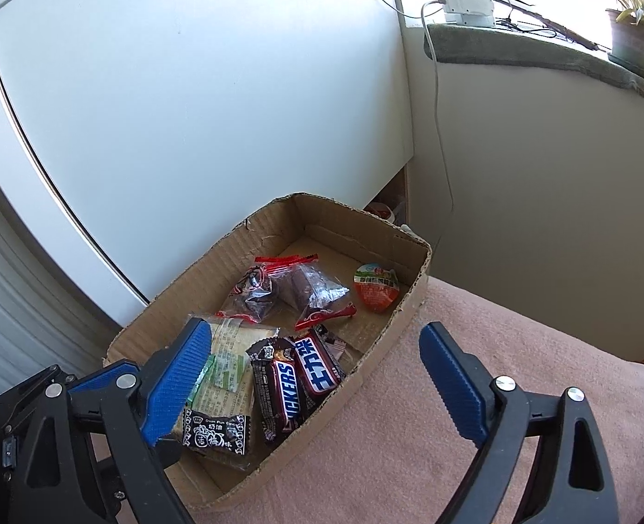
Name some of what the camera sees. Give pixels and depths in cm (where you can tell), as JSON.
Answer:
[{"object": "orange jelly cup", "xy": [376, 287], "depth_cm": 23.4}, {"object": "pink cloth", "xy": [404, 424], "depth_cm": 17.6}, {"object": "shallow cardboard box", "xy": [409, 314]}, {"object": "black plum candy", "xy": [214, 430], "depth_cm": 15.3}, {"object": "cracker pack", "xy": [231, 361], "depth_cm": 19.3}, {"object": "power cable", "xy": [436, 113]}]

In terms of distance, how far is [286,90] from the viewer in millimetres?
303

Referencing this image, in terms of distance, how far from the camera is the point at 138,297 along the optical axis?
25.4 cm

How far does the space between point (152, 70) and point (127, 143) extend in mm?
72

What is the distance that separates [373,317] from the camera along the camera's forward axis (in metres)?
0.234

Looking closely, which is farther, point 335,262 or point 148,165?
point 335,262

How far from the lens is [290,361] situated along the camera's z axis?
0.192m

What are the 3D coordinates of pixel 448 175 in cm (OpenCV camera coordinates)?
(29.3, -19.4, 58.9)

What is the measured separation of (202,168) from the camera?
266mm

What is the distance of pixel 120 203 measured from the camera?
21.0 centimetres

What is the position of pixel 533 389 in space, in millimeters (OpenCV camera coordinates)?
(165, 102, 160)

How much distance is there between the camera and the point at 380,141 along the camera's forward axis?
0.502 metres

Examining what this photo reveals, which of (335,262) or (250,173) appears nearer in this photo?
(335,262)

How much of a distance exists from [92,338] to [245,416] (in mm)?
349

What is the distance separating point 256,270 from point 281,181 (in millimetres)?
155

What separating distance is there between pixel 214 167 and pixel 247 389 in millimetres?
222

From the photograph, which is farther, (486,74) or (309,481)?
(486,74)

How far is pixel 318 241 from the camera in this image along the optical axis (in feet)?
1.014
